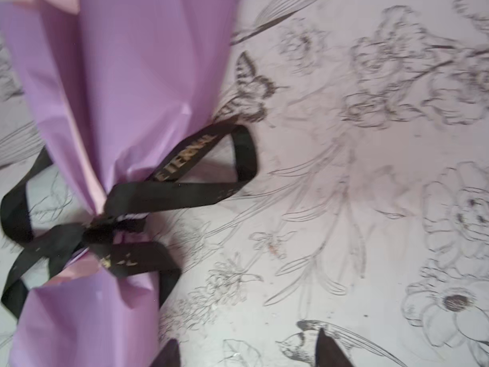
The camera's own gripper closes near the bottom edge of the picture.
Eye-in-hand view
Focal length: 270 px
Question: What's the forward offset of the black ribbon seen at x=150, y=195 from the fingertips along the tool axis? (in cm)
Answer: 14.4 cm

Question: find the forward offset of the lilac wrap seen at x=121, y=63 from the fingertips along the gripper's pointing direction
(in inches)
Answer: 7.6 in

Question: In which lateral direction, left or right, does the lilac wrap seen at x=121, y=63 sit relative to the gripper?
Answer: left

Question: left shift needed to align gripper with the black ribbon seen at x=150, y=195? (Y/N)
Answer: Y

